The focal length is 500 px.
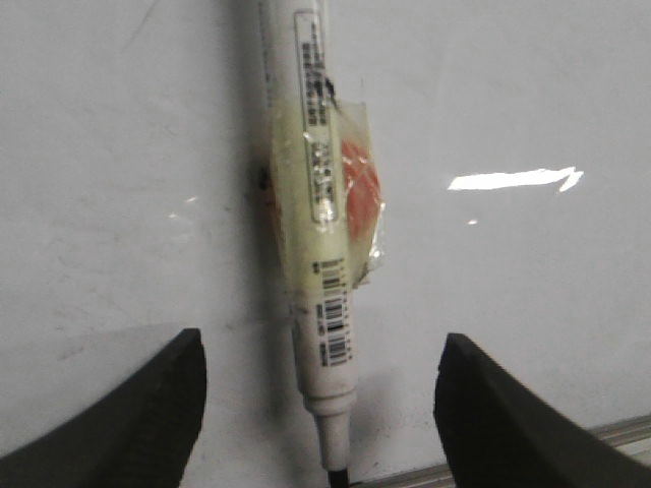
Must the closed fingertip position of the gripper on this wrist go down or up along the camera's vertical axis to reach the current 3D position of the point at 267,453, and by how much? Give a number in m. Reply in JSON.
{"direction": "down", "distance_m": 0.028}

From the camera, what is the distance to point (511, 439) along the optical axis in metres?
0.078

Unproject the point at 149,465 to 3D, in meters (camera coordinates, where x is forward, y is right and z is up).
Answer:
(0.077, -0.027, -0.037)

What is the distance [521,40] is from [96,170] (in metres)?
0.121

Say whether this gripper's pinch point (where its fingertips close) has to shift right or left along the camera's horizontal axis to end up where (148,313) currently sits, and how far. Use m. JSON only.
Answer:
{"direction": "left", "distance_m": 0.042}

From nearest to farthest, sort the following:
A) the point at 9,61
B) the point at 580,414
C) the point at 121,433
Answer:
the point at 121,433, the point at 9,61, the point at 580,414

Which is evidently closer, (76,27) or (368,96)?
(76,27)

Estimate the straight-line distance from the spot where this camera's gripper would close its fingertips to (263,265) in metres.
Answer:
0.029

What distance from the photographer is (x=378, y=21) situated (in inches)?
5.20

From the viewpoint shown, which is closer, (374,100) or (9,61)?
(9,61)

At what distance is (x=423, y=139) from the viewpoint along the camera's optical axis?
14.0 centimetres

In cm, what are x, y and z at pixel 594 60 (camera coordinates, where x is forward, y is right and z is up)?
(15.8, 8.4, 5.1)

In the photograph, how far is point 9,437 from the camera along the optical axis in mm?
112

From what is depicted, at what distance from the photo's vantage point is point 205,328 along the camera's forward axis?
0.408 feet

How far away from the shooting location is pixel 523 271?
6.16 inches

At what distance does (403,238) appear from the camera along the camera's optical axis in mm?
141

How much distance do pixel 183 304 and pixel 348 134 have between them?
0.057 meters

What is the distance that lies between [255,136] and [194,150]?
15mm

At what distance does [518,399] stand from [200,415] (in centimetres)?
6.3

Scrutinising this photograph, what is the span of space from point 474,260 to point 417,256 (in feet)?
0.064

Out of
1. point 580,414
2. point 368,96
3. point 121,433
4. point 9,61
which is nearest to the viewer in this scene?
point 121,433

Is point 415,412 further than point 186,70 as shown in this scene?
Yes

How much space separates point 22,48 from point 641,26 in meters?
0.177

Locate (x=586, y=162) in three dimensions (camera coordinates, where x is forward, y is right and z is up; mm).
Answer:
(161, 83, 20)

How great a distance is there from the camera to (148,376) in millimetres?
88

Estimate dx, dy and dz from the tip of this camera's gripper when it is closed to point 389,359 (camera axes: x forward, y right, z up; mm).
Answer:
(27, 18, -6)

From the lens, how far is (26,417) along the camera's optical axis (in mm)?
113
